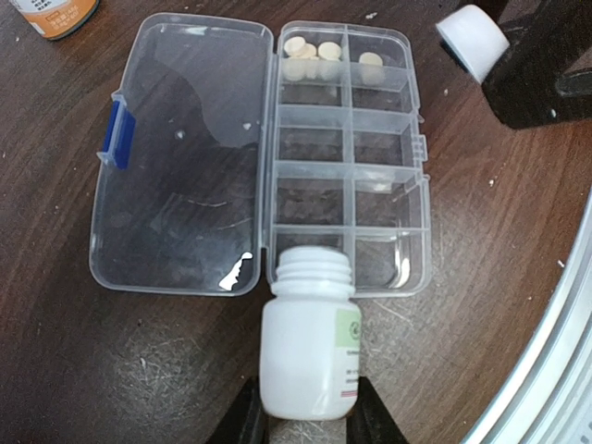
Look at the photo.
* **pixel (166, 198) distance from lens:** 0.134 meters.
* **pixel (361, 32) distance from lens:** 0.135 meters.
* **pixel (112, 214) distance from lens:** 0.131 meters.
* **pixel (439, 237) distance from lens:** 0.137 meters.
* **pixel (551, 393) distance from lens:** 0.128 meters.
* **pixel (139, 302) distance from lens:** 0.127 meters.
